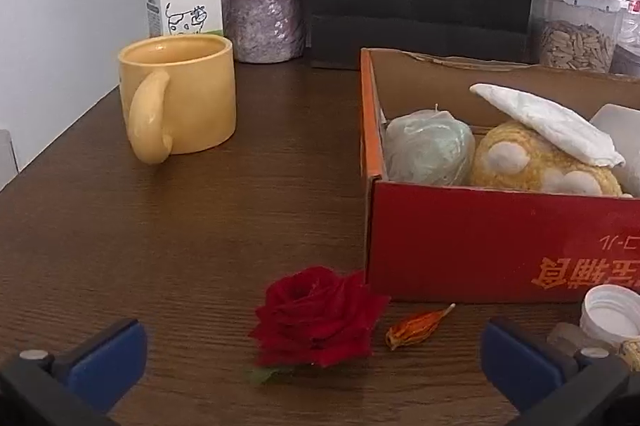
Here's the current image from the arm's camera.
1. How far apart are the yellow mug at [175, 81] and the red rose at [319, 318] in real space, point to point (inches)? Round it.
9 inches
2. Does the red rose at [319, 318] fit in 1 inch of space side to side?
No
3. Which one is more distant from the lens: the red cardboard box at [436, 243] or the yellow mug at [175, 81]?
The yellow mug
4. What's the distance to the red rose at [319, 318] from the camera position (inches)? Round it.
8 inches
